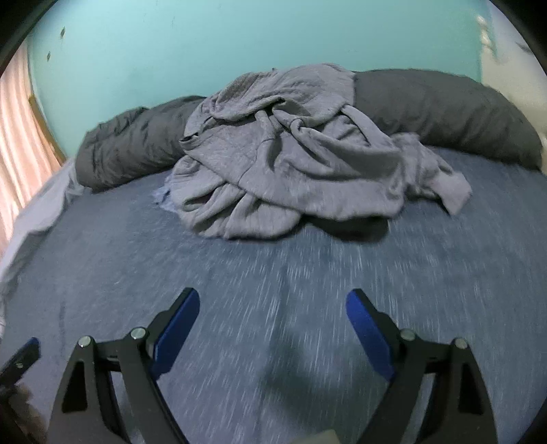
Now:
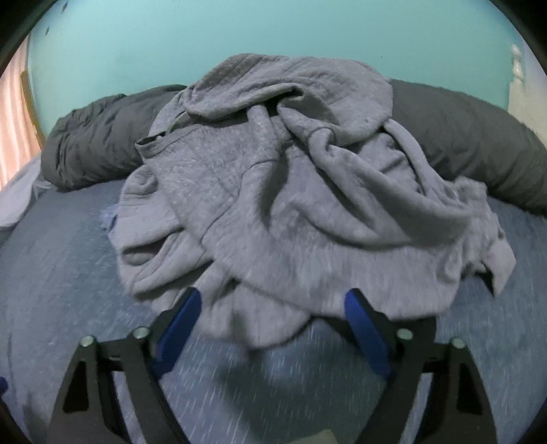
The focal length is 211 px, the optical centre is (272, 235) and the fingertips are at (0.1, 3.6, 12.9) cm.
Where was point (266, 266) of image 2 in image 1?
[273, 188]
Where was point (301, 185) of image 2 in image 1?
[289, 150]
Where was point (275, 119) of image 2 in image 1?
[271, 117]
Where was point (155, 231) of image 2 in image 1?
[207, 186]
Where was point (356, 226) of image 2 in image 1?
[320, 167]
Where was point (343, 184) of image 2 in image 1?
[309, 145]
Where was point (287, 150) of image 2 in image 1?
[280, 134]
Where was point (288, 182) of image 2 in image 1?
[282, 150]
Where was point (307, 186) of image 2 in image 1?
[292, 150]
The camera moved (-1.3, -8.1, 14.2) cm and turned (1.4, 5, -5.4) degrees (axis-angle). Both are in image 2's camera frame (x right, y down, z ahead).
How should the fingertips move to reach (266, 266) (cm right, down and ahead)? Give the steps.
Match in image 1: (273, 188)
Lens distortion: small
Without the rotation = (273, 188) rotated by (-1.4, -5, 5.4) degrees = (259, 193)
Disparity in y = 193 - 266 = -73 px
Pixels from centre = 193 - 235 = -42 px
Depth = (focal length · move down - pixels from centre · move ahead) / disparity = (211 · (-8.1) - (-42) · 14.2) / (-73) = (-1709.1 - (-596.4)) / (-73) = -1112.7 / (-73) = 15.2 cm
Right of the camera = (x - centre x) · depth / focal length = (266 - 272) · 15.2 / 211 = -0.4 cm
Down from the camera = (y - centre y) · depth / focal length = (266 - 235) · 15.2 / 211 = 2.2 cm
Offset = (right, down, depth) - fingertips = (-0.4, 2.2, 15.2) - (0.1, 3.6, 12.9) = (-0.5, -1.4, 2.3) cm
Between the fingers? no
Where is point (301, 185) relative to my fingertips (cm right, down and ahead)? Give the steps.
Match in image 1: (289, 150)
Lens distortion: too large to triangulate
Depth ≈ 17.2 cm
Right of the camera = (x - centre x) · depth / focal length = (301 - 272) · 17.2 / 211 = 2.4 cm
Down from the camera = (y - centre y) · depth / focal length = (185 - 235) · 17.2 / 211 = -4.1 cm
Offset = (right, down, depth) - fingertips = (2.4, -4.1, 17.2) - (0.1, 3.6, 12.9) = (2.3, -7.7, 4.3) cm
Between the fingers? no
